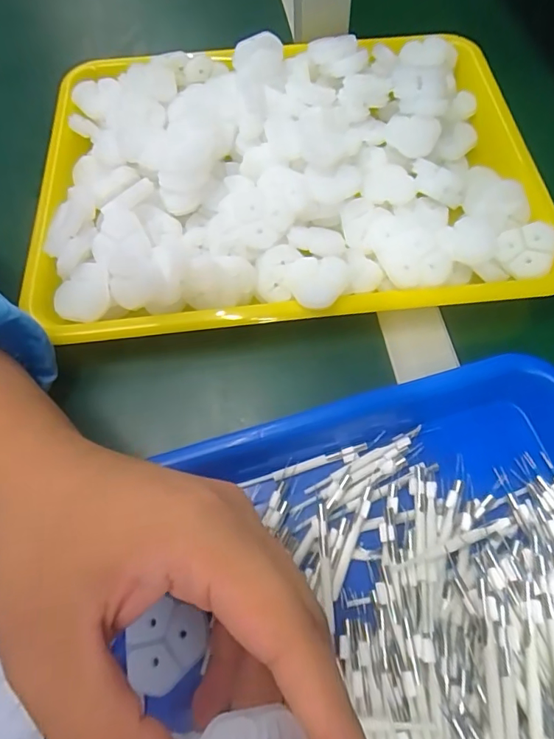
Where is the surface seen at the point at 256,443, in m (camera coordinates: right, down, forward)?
(-0.010, 0.035, 0.243)

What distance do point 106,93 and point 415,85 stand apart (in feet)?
0.733

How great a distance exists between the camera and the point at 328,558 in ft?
0.771

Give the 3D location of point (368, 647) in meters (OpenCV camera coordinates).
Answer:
(0.040, 0.118, 0.219)

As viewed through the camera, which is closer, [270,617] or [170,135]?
[270,617]

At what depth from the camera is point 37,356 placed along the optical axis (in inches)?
10.04

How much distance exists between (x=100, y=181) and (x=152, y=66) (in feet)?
0.397

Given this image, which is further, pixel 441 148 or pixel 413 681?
pixel 441 148

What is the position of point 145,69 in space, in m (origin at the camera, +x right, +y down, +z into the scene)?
(-0.100, -0.228, 0.336)

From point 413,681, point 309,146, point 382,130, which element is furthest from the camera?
point 382,130

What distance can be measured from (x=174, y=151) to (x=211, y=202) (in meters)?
0.043

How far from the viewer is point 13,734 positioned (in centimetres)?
21.2

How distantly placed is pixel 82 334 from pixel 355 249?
0.168 metres

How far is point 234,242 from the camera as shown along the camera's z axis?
0.285 meters

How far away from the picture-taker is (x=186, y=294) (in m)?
0.276

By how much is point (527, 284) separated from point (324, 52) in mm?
220

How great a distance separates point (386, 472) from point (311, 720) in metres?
0.128

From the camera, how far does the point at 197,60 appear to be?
0.337 m

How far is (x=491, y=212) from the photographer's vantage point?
0.961 feet

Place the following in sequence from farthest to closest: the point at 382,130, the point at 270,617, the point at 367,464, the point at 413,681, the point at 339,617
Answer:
the point at 382,130 → the point at 367,464 → the point at 339,617 → the point at 413,681 → the point at 270,617

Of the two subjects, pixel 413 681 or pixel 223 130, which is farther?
pixel 223 130

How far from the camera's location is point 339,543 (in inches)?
9.37

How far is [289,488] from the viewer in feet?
0.839
